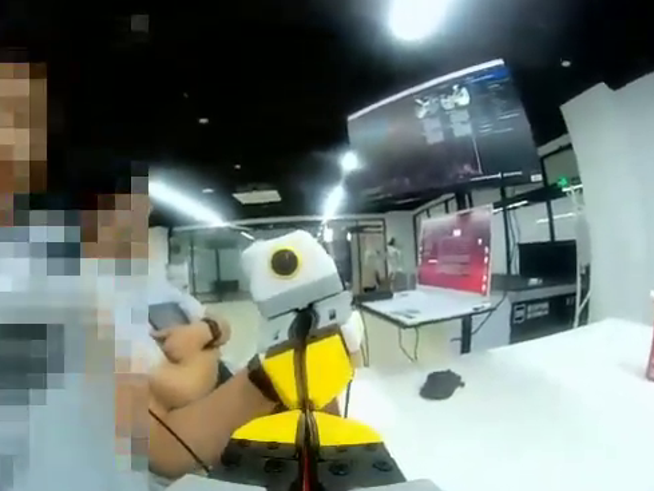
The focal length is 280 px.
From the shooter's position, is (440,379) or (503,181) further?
(503,181)

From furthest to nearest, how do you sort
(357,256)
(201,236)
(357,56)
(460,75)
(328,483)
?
(357,256) → (201,236) → (357,56) → (460,75) → (328,483)

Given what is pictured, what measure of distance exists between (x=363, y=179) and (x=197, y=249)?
164.41 inches

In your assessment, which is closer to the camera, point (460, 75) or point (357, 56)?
point (460, 75)

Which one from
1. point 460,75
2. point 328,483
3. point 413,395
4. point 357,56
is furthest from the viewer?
point 357,56

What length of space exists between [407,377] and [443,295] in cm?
29.3

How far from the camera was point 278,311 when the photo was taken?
0.210 m

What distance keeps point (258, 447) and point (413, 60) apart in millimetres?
2647

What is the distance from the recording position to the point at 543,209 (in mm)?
2961

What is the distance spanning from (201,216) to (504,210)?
494.1cm

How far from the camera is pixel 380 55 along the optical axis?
1939 mm

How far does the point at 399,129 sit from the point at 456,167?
0.756ft

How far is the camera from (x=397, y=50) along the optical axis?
185.3 centimetres

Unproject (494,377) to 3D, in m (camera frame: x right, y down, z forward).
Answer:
(0.351, 0.257, 0.461)

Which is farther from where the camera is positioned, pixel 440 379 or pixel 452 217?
pixel 452 217

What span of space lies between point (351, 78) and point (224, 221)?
323.0 centimetres

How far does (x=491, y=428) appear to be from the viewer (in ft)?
0.959

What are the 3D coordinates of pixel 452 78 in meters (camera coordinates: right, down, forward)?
(0.361, -0.486, 0.647)

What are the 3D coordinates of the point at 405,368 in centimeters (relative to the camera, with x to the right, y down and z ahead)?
(18.3, 27.4, 58.1)

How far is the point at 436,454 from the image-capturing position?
0.866ft

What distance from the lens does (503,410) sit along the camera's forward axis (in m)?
0.335

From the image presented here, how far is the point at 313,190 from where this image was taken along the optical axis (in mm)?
4744

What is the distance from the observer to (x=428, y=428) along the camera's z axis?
327mm
